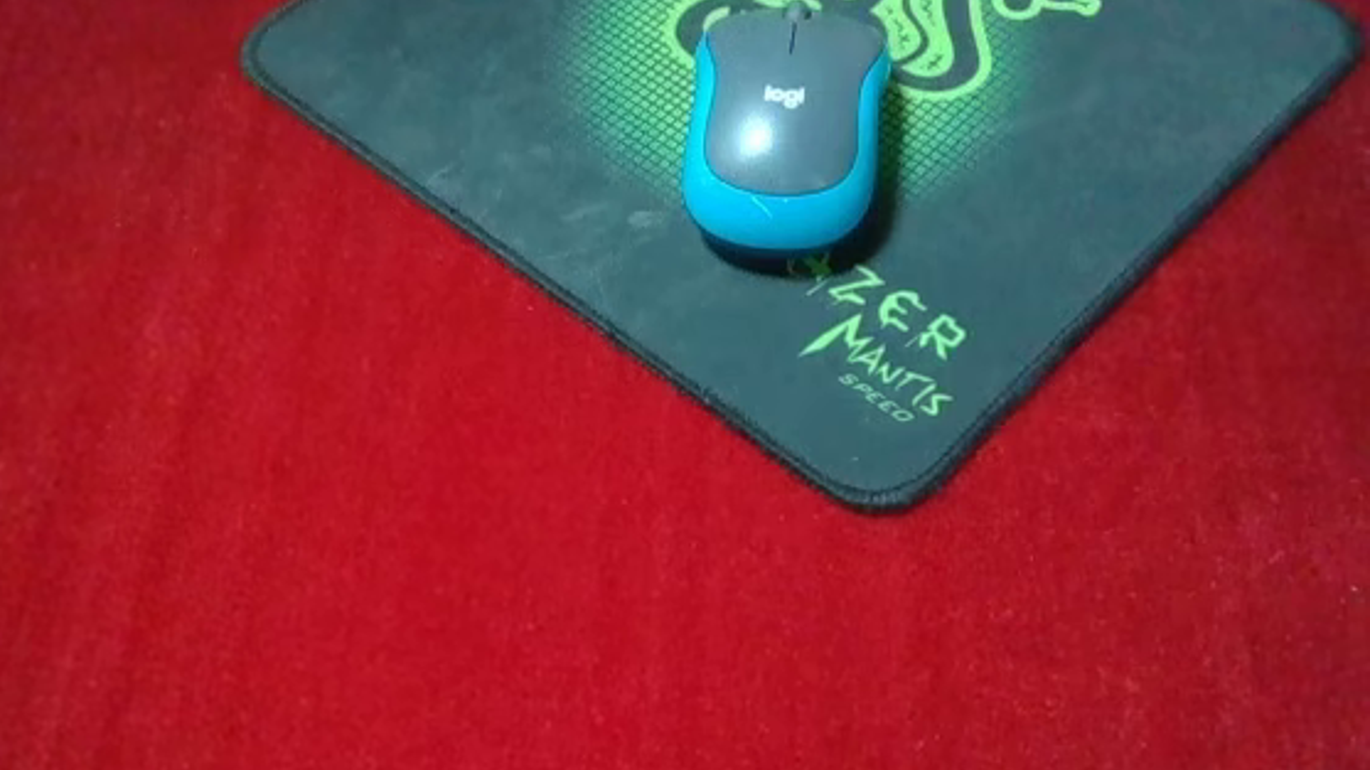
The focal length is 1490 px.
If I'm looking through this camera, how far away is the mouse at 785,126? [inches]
16.4 in.
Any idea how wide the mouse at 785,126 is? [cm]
5.5 cm.
